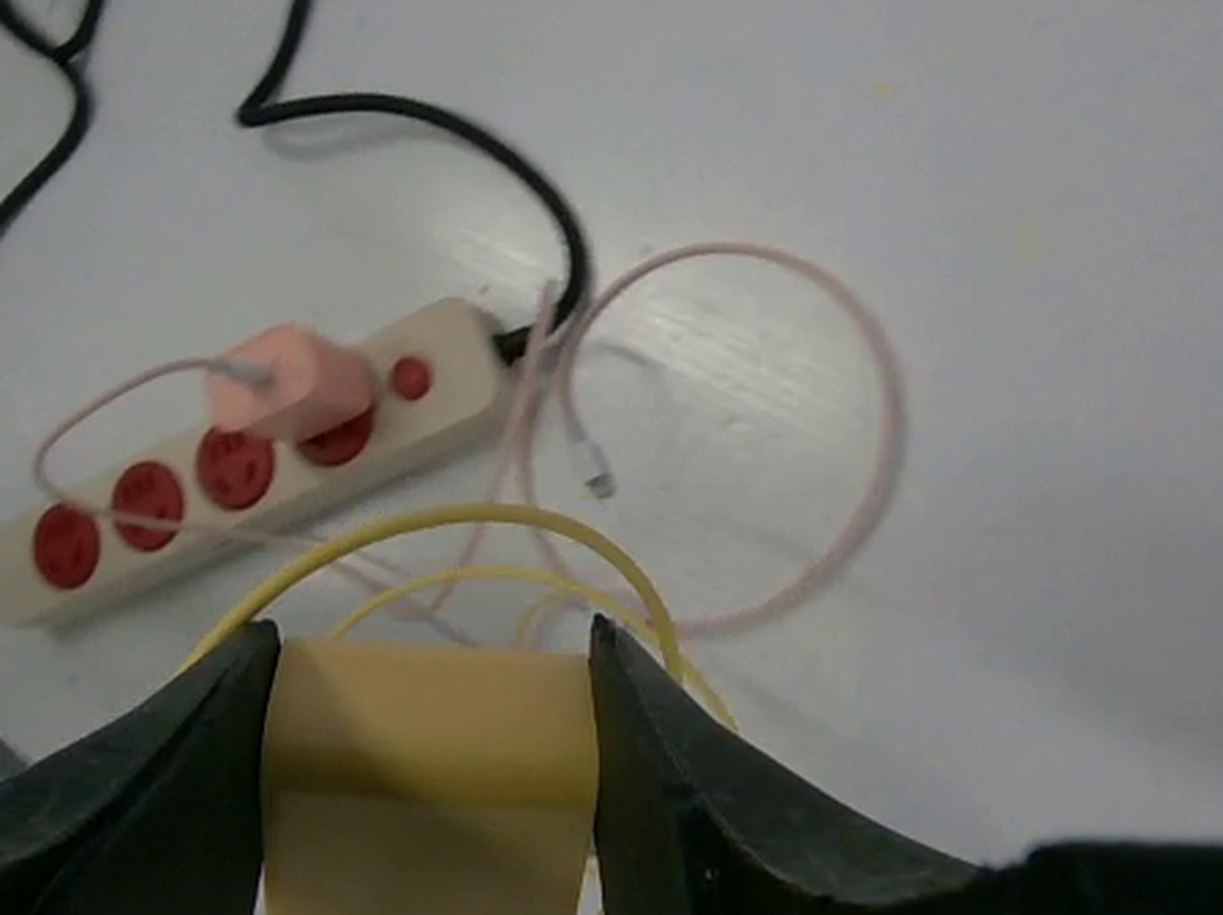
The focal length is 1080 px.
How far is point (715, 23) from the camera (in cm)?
38.0
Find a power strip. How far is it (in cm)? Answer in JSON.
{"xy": [58, 567], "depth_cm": 44.6}
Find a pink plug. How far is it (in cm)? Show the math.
Position in the image: (314, 390)
Endpoints: (213, 415), (359, 354)
Apparent size = √((359 − 213)² + (415 − 354)²) = 158 px
Physical size ≈ 5.5 cm
Distance = focal length × physical size / apparent size = 1080 × 5.5 / 158 = 37.6 cm
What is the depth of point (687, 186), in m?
0.381
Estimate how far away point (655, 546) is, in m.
0.378
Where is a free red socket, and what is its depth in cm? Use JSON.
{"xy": [235, 464], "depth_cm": 41.3}
